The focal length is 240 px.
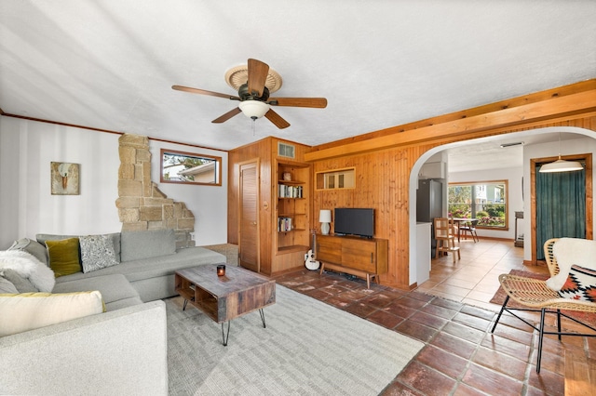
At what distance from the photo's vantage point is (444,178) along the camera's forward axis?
6.04 m

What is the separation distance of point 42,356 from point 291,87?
8.02 feet

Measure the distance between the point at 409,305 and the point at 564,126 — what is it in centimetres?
255

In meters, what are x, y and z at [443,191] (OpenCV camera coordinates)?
(3.63, -0.17, 6.04)

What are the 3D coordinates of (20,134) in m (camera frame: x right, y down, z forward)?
(-3.77, -0.87, 3.30)

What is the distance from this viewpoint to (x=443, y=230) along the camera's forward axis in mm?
5340

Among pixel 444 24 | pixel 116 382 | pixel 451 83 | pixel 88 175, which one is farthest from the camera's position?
pixel 88 175

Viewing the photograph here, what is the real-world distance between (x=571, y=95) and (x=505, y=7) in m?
1.56

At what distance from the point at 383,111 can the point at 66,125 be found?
178 inches

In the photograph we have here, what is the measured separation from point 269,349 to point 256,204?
8.85ft

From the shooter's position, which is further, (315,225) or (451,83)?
(315,225)

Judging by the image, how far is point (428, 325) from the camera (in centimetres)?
252

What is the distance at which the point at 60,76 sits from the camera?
2242 mm

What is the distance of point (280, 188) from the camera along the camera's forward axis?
457 cm

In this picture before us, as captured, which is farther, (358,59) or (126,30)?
(358,59)

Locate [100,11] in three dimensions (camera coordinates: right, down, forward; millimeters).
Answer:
(-1191, -1123, 1460)

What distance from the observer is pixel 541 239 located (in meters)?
4.93

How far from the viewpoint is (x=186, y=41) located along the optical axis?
5.61 feet

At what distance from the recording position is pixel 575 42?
5.60 feet

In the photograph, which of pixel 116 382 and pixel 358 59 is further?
pixel 358 59

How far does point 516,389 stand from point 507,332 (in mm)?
921

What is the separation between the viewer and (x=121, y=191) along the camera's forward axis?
3.99 meters

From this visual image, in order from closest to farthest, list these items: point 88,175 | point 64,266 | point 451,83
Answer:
point 451,83, point 64,266, point 88,175
